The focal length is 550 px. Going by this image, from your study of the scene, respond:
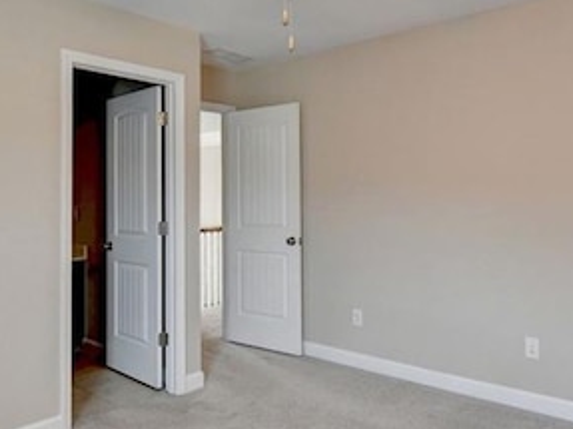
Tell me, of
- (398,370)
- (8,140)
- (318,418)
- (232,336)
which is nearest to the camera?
(8,140)

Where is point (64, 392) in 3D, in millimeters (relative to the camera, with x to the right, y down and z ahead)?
(-1163, 924, 2900)

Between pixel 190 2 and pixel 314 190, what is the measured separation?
1.75m

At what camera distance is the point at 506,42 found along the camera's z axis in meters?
3.29

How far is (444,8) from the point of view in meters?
3.27

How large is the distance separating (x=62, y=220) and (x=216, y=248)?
12.7 ft

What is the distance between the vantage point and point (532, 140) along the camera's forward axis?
3.23 meters

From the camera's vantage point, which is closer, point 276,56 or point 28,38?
point 28,38

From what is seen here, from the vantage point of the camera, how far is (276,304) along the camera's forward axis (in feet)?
14.5

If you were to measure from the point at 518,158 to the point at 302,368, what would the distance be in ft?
6.67

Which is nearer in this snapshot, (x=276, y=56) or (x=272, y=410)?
(x=272, y=410)

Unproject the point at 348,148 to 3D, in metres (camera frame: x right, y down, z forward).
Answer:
(0.45, -0.49, 4.06)

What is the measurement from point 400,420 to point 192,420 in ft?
3.75

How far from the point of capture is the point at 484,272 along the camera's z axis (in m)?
3.45

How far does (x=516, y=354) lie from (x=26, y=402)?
8.88 feet

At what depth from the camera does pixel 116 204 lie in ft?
12.6

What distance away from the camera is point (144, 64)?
10.6 feet

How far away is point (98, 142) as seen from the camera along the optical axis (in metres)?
4.30

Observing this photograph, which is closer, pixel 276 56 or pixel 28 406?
pixel 28 406

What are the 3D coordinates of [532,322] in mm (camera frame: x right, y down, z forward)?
(1406, 613, 3268)

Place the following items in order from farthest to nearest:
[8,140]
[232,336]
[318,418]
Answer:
1. [232,336]
2. [318,418]
3. [8,140]

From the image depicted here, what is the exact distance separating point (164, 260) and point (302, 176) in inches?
53.5

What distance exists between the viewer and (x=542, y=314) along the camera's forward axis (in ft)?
10.6
